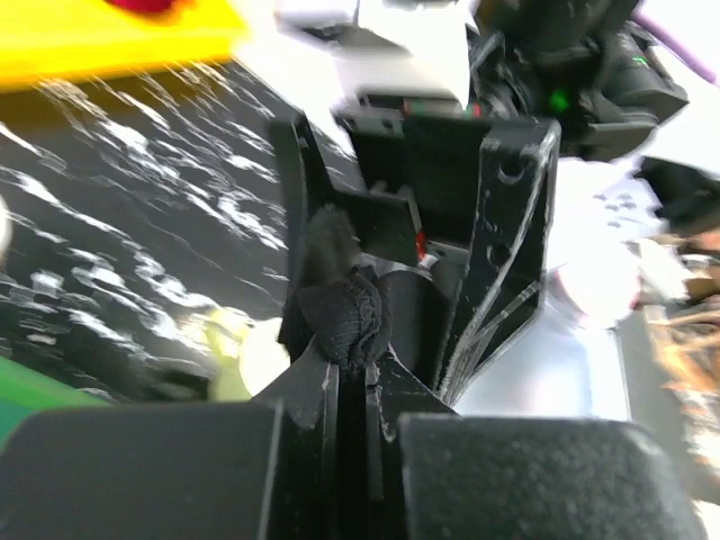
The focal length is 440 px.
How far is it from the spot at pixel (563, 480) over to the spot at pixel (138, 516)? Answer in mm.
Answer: 33 millimetres
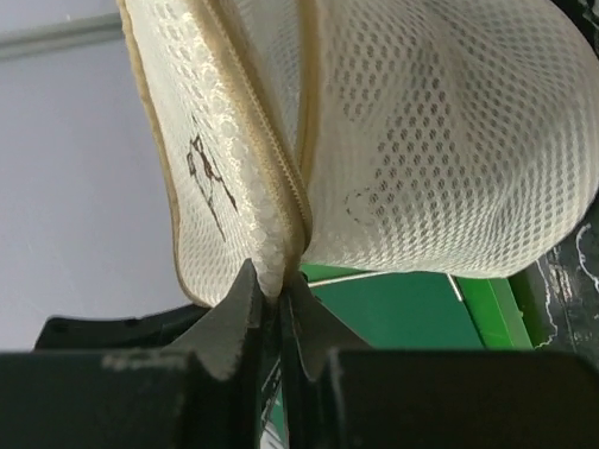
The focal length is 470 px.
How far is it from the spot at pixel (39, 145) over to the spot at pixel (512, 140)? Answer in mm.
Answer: 686 millimetres
